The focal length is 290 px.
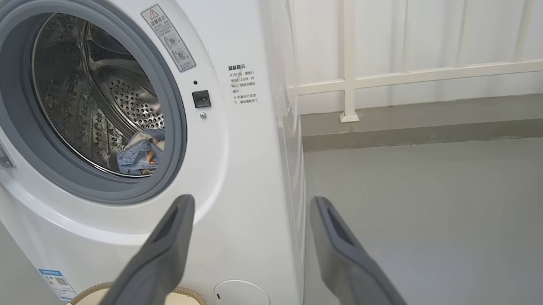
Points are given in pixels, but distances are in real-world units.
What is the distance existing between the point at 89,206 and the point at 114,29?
315 millimetres

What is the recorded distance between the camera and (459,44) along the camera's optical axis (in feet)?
3.367

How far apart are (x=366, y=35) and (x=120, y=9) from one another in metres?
0.890

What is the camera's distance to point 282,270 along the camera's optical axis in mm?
465

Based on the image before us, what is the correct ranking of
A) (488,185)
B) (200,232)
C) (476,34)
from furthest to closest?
(476,34) > (488,185) > (200,232)

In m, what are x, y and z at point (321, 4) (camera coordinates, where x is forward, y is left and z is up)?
(0.964, -0.162, 0.481)

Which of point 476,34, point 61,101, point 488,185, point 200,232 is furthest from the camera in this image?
point 476,34

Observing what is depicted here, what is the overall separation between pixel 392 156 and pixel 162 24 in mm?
931

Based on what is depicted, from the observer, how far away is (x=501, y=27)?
0.992 metres

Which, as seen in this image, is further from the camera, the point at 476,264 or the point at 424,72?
the point at 424,72

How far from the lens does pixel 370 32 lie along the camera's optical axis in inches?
40.20

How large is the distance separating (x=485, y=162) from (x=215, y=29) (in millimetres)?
978

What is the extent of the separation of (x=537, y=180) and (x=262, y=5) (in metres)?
0.924

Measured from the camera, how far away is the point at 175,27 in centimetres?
32.6

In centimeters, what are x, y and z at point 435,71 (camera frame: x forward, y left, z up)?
(105.0, -56.1, 27.8)

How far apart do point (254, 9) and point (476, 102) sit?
3.832ft

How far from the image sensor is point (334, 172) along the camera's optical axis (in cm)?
100.3

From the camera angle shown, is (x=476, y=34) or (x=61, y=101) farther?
(x=476, y=34)

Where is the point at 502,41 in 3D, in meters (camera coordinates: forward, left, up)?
(1.012, -0.761, 0.366)

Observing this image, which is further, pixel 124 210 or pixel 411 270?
pixel 411 270

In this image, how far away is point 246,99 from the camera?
13.53 inches

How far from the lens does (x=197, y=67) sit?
347mm

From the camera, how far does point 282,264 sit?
45.9 cm
